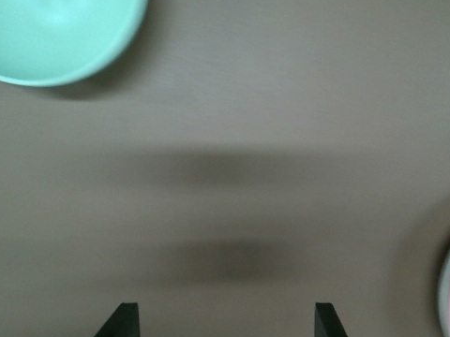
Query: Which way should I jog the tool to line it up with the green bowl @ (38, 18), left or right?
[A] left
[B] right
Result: A
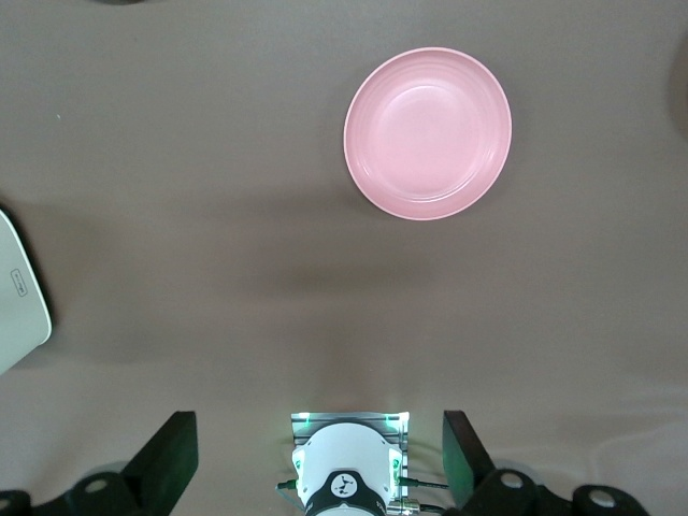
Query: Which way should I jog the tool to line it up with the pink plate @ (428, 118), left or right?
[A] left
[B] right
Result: B
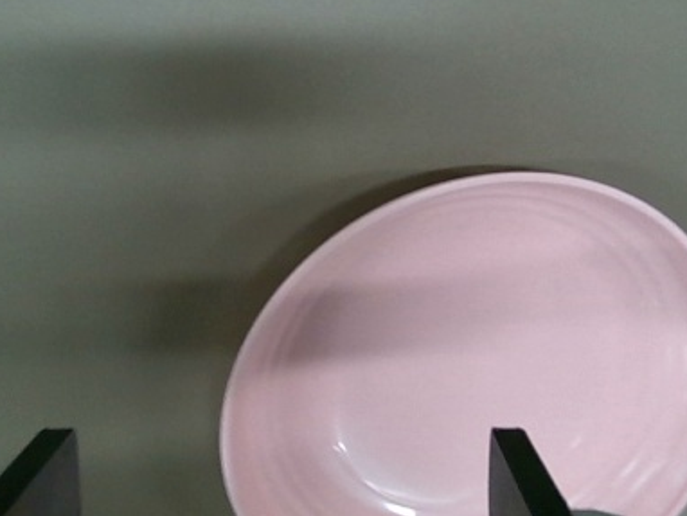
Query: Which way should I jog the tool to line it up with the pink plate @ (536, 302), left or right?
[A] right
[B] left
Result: A
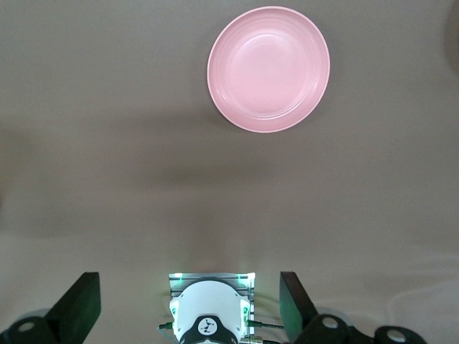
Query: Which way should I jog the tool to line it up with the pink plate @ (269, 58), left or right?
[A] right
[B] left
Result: A
